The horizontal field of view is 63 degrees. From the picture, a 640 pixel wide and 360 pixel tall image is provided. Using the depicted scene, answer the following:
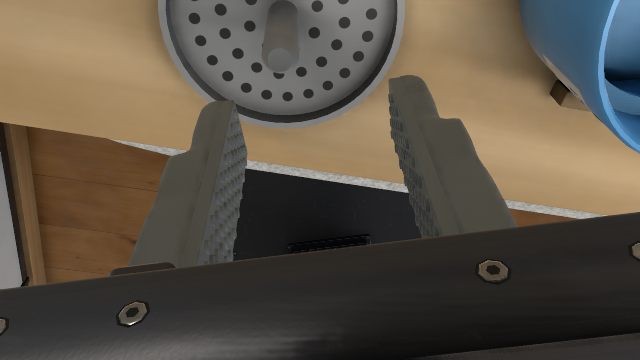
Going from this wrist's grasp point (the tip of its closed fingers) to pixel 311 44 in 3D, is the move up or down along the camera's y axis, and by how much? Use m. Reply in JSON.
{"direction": "up", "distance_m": 0.042}

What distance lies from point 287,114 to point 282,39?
0.238 feet

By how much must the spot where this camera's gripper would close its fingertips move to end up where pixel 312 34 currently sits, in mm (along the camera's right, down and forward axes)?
(-2, -46, 73)

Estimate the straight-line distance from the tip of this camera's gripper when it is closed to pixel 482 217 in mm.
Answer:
77

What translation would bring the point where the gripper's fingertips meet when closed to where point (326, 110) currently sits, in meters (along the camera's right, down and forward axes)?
(0.005, -0.014, 0.092)

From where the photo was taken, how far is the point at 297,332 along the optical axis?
2.63 inches

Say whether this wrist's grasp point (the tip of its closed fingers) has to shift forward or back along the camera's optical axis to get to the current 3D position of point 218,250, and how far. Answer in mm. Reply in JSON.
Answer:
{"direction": "back", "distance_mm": 48}

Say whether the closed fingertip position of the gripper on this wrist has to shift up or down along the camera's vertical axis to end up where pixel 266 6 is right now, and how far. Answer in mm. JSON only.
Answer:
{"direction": "up", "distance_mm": 56}

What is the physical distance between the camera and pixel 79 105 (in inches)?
10.09

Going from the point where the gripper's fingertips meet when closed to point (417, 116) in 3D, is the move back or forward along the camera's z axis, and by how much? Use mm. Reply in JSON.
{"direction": "back", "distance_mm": 29}

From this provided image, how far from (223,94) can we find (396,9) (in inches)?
3.55

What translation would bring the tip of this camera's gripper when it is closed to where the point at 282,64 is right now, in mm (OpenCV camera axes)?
(-12, -23, 28)

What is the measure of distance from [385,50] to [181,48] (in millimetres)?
94

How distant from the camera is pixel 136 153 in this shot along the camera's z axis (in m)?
1.286

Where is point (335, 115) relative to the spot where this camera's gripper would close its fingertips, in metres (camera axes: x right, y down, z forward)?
(0.009, -0.011, 0.088)

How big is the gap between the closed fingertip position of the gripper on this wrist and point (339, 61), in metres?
0.089

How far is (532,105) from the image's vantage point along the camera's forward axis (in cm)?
26.5

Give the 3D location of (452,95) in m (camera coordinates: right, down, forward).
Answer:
(0.066, -0.042, 0.260)

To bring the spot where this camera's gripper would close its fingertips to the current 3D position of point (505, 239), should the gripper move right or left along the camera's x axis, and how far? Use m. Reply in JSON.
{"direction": "right", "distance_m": 0.028}

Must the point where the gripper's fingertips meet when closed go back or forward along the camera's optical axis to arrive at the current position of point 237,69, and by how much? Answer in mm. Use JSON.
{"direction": "forward", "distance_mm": 81}
